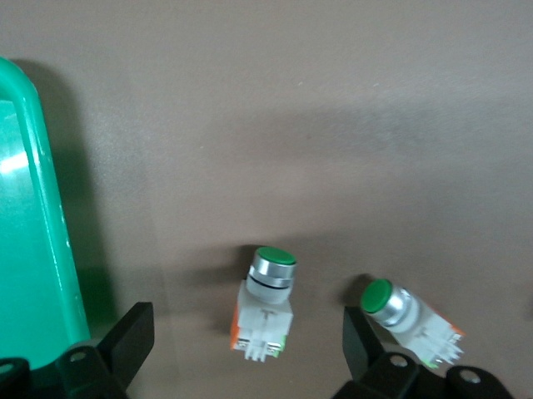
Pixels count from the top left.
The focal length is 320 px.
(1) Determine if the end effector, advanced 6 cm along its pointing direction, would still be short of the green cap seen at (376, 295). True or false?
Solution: False
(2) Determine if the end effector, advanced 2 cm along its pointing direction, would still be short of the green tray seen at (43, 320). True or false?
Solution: True
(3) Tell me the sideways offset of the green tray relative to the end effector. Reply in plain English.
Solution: Best guess: 13.6 cm to the left.
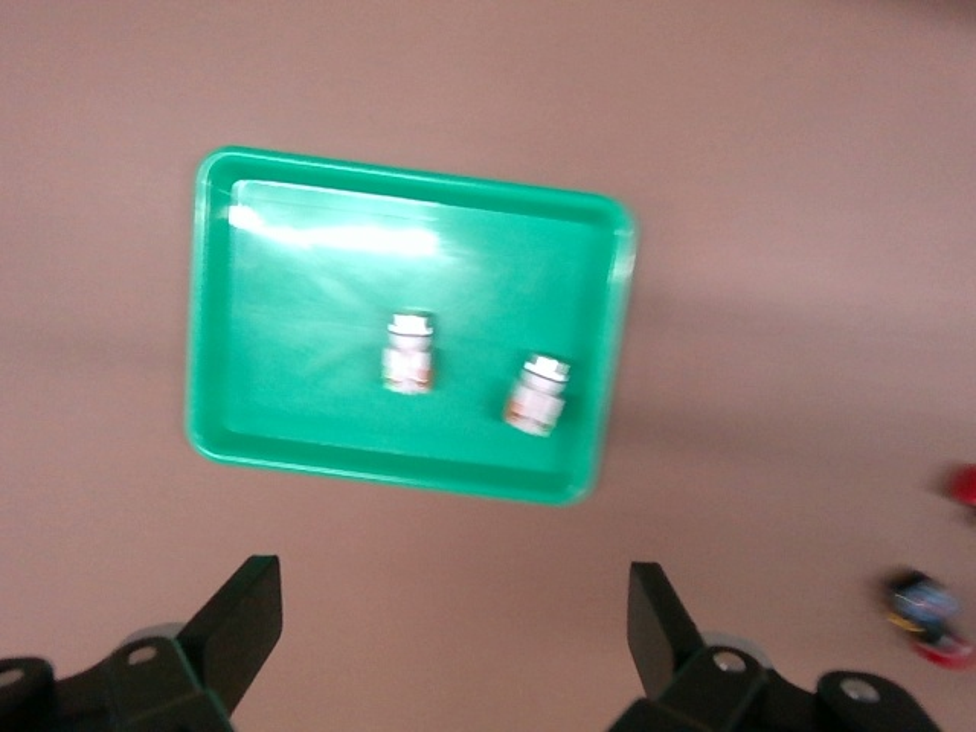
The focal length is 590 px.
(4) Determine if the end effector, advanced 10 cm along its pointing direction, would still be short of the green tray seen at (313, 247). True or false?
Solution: True
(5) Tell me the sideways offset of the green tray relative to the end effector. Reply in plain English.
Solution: Best guess: 13.5 cm to the left.
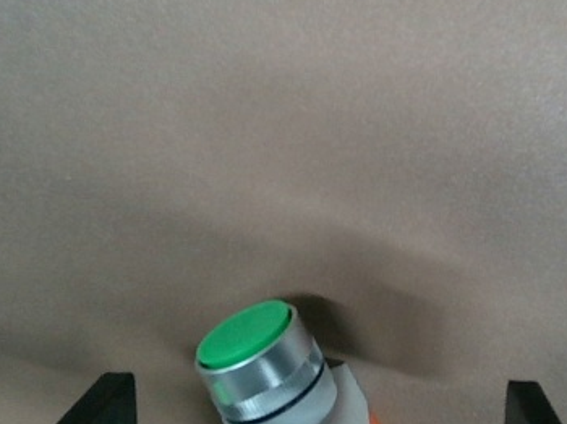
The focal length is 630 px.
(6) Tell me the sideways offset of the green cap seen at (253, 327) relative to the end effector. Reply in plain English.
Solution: Best guess: 1.5 cm to the left.
